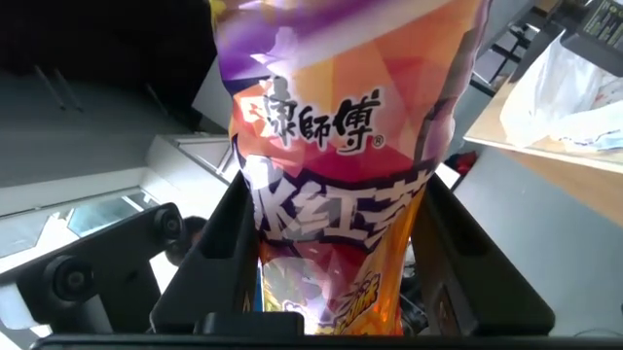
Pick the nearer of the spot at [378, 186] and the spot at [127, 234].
spot at [378, 186]
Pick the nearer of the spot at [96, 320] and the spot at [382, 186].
spot at [382, 186]
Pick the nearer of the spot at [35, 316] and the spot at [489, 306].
spot at [489, 306]
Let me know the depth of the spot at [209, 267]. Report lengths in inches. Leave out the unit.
3.1
